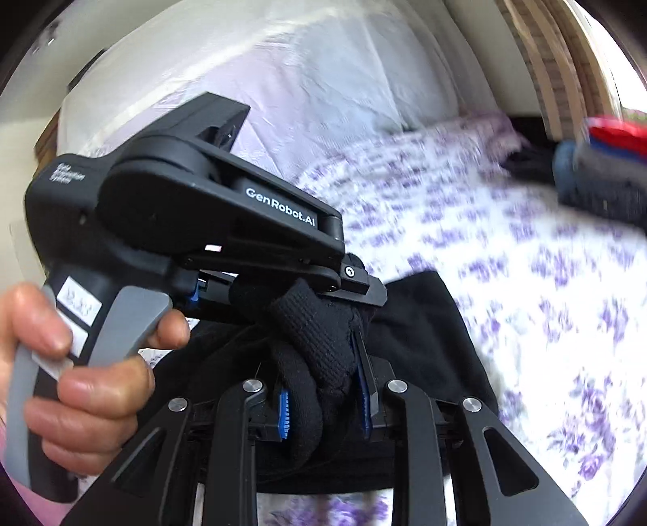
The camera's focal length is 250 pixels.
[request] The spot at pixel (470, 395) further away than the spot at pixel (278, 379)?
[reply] yes
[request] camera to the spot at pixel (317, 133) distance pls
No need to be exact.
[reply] 70cm from the camera.
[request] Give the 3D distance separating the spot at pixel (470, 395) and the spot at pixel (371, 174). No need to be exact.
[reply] Best guess: 63cm.
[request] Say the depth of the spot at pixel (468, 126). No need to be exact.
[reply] 60cm.
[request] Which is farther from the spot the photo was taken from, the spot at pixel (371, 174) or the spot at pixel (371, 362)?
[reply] That would be the spot at pixel (371, 174).
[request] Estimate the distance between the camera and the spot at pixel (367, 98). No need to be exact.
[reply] Estimated at 62cm.
